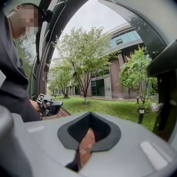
| 3D dist the surface at (133,119) to the surface at (124,110) | 0.87 m |
| spatial distance the surface at (96,91) to the surface at (93,92) | 0.62 m |
| which farther the surface at (93,92) or the surface at (82,109) | the surface at (93,92) |
| less depth (the surface at (86,100) vs the surface at (133,119)) | the surface at (133,119) |
| the surface at (137,104) depth from viewpoint | 2.54 m |
| closer to camera (the surface at (124,110) vs the surface at (96,91)) | the surface at (124,110) |
| 3D distance between the surface at (86,100) and the surface at (82,109) | 1.60 m |
